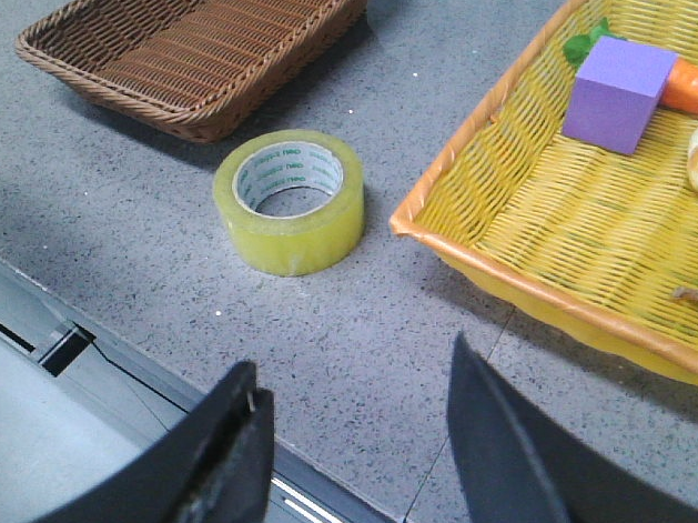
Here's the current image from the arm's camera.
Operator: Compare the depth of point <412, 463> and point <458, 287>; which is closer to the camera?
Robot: point <412, 463>
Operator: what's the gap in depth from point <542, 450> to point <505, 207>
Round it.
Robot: 0.34 m
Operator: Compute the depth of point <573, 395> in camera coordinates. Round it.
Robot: 0.34 m
